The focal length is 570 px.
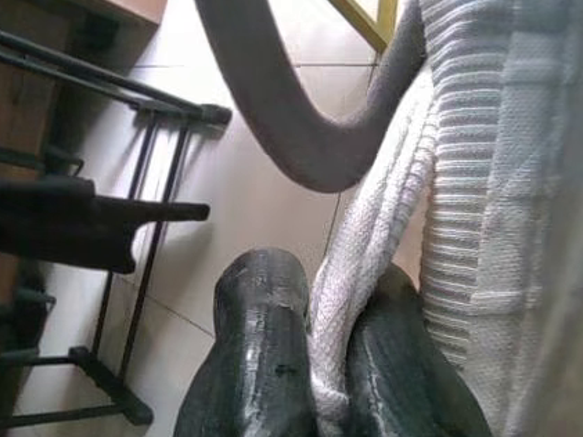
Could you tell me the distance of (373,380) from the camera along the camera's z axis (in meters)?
0.064

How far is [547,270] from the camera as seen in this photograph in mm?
83

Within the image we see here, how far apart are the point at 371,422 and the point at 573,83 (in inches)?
2.19

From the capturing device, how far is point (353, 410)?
0.210ft

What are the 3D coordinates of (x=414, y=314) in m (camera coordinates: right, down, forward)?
(0.016, 0.013, 0.074)

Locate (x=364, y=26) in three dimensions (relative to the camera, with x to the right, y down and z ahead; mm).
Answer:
(105, -279, 813)

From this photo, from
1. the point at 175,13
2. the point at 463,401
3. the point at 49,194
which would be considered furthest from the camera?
the point at 175,13

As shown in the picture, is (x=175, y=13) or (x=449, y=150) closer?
(x=449, y=150)

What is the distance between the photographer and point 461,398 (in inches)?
2.49

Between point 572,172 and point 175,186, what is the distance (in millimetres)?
1096

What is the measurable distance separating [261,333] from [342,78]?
881 mm

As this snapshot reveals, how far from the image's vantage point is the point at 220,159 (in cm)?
106.6

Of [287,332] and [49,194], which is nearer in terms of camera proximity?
[287,332]

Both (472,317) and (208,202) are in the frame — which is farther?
(208,202)

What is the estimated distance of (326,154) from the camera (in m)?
0.082

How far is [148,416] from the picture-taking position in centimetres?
107.2

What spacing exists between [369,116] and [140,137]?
1.218 meters

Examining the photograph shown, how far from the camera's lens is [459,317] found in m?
0.084

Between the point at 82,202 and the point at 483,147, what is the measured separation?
2.904 ft

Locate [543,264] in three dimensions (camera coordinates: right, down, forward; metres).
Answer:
(0.037, 0.007, 0.083)

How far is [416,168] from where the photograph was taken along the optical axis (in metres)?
0.079

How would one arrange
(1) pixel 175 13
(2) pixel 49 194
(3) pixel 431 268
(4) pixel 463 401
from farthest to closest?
(1) pixel 175 13 > (2) pixel 49 194 > (3) pixel 431 268 > (4) pixel 463 401
